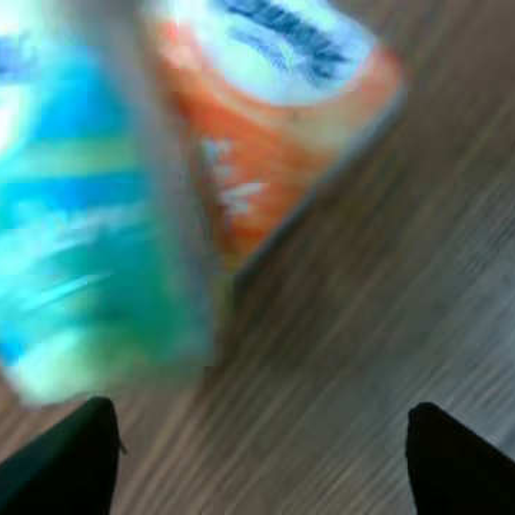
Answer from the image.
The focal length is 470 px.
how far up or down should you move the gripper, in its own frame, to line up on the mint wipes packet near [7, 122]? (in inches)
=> 2.3 in up
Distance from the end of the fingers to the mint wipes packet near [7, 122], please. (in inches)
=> about 2.9 in
